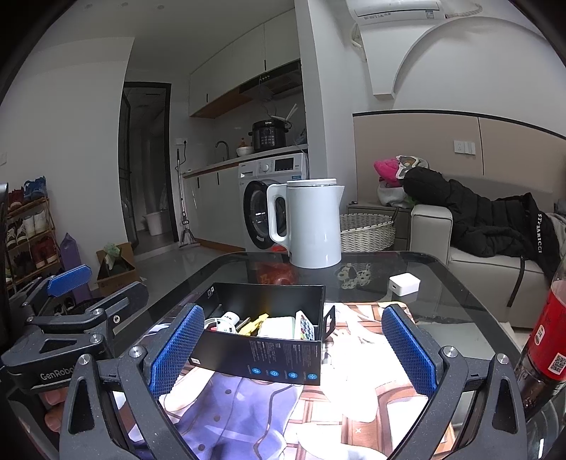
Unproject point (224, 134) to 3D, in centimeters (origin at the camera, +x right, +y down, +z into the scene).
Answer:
(-85.4, -139.1, 237.1)

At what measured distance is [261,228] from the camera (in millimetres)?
1572

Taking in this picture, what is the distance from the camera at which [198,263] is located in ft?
6.087

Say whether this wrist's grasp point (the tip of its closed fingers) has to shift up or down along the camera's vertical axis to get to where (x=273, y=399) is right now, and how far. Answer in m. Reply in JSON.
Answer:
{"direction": "down", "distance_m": 0.131}

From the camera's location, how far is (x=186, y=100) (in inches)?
82.27

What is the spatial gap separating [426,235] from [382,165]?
0.656 m

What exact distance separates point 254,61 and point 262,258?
1921 millimetres

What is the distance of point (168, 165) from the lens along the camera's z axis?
2133mm

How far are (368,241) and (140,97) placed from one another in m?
3.008

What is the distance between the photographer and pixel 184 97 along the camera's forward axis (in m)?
2.050

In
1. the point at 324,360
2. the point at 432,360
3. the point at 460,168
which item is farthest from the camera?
the point at 460,168

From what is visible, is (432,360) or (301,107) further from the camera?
(301,107)

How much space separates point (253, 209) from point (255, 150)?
472mm

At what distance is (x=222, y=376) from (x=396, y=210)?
3.939 feet

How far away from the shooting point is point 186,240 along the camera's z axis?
2.390 m

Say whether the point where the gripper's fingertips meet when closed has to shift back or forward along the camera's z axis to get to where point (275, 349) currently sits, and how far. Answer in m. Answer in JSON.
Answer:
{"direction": "forward", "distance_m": 0.070}

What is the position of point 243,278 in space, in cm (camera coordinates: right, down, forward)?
(-12.3, 8.3, 52.6)

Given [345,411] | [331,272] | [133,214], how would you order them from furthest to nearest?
1. [133,214]
2. [331,272]
3. [345,411]

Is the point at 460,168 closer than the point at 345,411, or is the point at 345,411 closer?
the point at 345,411

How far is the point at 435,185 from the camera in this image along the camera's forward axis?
2.922 ft

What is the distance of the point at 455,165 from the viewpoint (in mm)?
1137

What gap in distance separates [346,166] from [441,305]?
130.8 cm

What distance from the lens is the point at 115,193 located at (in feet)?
4.096

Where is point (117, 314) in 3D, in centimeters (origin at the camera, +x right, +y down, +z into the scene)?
(-10.3, 4.0, 9.2)

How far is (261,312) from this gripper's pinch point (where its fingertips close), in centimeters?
21.9

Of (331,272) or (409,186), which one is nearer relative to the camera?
(331,272)

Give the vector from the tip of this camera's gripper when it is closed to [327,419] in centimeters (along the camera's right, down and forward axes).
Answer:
(3.3, 13.6, 3.2)
